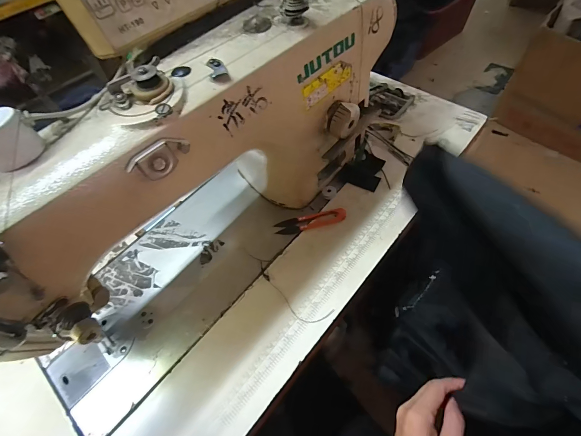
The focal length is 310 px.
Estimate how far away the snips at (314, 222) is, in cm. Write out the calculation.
Opposite edges: (275, 231), (346, 213)
Real span ≈ 10.4 cm
Span in the image = sqrt((346 - 275)^2 + (231 - 213)^2) = 73 px
Distance from the camera = focal length * real span / span in the image = 310 * 10.4 / 73 = 44.2 cm
